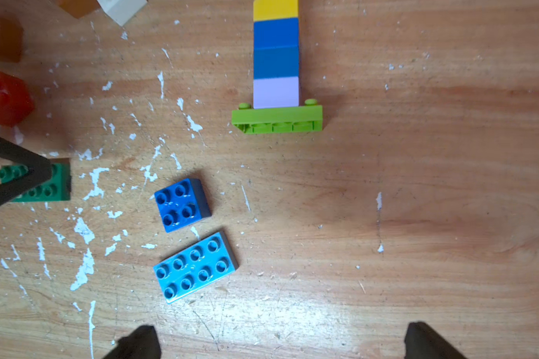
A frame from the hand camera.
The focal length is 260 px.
[request] How long is the blue brick near (200, 265) in reality, in cm? Leave out the unit.
[reply] 6.6
[request] Width of the blue brick near (200, 265) please. Give it in cm. Leave out the unit.
[reply] 3.2
[request] From the camera, how far is the blue brick near (200, 265), in cm? Leave out the unit.
[reply] 20.9
